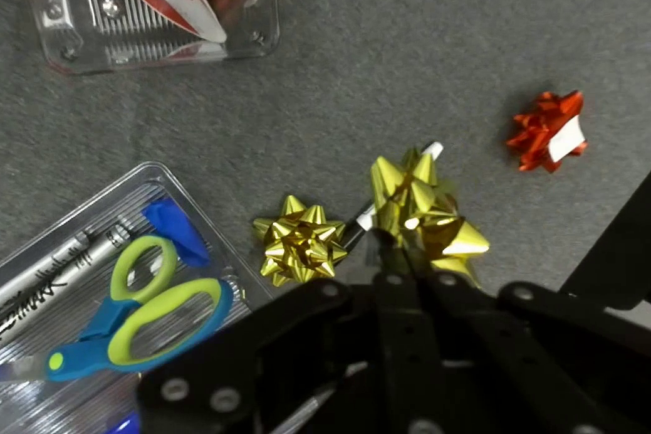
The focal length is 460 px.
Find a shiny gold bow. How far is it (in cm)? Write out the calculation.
Position in the image: (304, 251)
Edges: (263, 243), (343, 232)
Size in pixels = sqrt((343 - 263)^2 + (243 - 232)^2) = 81 px
Physical size ≈ 5.8 cm
Depth = focal length * physical size / size in pixels = 460 * 5.8 / 81 = 32.9 cm
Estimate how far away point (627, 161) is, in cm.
41.9
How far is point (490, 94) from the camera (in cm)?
34.7
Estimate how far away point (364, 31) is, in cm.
30.0
